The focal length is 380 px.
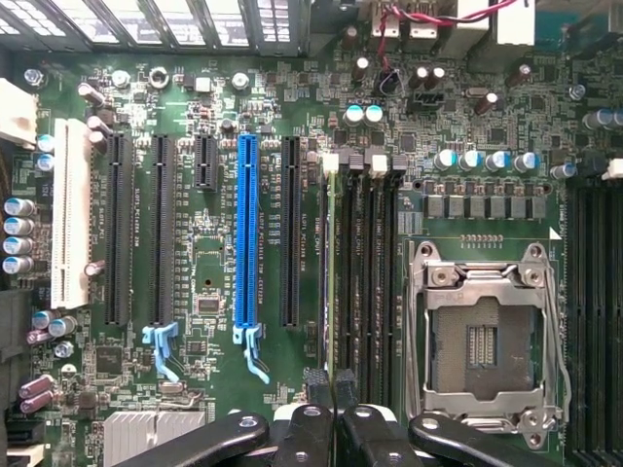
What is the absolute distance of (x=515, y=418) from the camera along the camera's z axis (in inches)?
7.39

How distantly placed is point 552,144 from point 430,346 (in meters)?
0.121

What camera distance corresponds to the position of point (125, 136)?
0.585 ft

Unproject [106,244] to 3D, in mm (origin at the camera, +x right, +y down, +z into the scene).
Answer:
(-96, 3, 179)

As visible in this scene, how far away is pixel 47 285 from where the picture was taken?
183mm

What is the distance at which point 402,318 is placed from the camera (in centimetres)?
18.8

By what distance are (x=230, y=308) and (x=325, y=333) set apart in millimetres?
48

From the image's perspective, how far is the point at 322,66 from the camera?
0.628 ft

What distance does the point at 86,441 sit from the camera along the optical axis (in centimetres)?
18.4

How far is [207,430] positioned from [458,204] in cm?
15.1

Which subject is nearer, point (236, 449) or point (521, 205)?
point (236, 449)

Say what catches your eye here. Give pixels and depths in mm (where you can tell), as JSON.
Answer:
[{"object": "thin green ram stick", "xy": [331, 266]}, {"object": "metal CPU socket", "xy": [484, 332], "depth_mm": 189}]

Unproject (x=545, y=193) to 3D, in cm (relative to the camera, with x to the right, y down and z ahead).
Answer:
(12.0, -2.3, 19.4)

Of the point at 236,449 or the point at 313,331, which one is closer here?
the point at 236,449

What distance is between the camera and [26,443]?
0.178 m

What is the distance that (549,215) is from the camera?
0.636ft

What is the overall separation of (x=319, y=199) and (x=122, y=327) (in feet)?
0.377
